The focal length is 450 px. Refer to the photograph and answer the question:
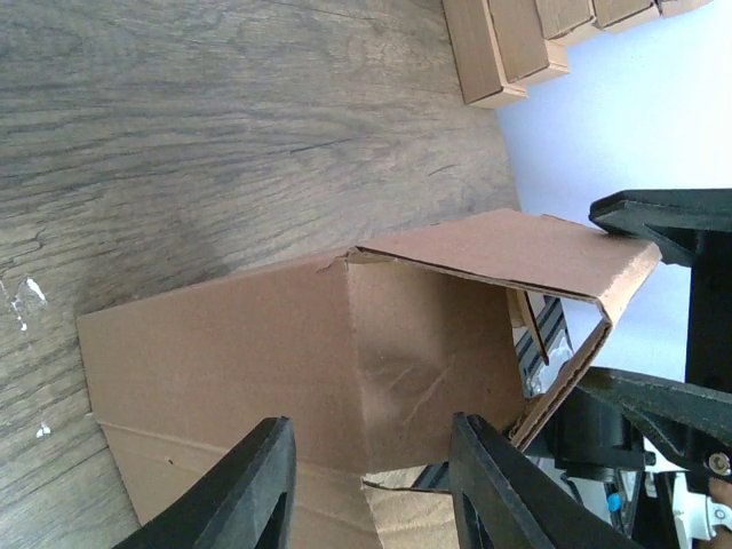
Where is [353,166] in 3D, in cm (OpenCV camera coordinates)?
(-1.4, -9.7, 38.8)

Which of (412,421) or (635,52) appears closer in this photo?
(412,421)

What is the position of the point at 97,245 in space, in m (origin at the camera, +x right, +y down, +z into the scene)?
(-0.138, -0.017, 0.225)

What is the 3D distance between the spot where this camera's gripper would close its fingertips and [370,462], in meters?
0.006

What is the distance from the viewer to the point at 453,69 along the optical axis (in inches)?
22.10

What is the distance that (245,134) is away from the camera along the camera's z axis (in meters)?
0.304

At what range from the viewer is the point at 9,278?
7.70 inches

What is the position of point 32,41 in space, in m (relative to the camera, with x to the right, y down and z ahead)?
(-0.163, -0.114, 0.214)

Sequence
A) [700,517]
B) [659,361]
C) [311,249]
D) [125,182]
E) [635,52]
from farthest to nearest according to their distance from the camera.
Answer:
[700,517] → [659,361] → [635,52] → [311,249] → [125,182]

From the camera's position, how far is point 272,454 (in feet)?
0.263

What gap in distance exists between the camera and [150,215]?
0.247 meters

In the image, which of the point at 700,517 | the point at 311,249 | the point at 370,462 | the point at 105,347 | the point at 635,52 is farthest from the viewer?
the point at 700,517

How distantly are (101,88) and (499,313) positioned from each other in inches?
9.29

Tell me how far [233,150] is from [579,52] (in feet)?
1.739

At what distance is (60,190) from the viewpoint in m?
0.215

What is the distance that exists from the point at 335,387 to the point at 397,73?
16.89 inches

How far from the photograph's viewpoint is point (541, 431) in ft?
1.512

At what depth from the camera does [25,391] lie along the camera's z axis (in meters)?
0.195

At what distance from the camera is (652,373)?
703mm

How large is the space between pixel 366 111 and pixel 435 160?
117mm

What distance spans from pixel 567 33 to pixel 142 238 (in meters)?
0.517

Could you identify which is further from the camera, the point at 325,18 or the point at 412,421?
the point at 325,18

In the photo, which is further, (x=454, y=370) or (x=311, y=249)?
(x=311, y=249)

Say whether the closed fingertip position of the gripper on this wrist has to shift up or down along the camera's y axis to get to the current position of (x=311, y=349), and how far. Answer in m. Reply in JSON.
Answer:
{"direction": "up", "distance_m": 0.017}

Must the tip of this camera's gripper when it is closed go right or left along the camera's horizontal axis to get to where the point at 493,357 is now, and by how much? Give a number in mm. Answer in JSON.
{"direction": "right", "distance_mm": 35}

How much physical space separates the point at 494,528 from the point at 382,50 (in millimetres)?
457

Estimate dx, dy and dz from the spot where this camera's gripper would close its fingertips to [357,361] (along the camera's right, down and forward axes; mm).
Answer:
(-4, -16, 4)
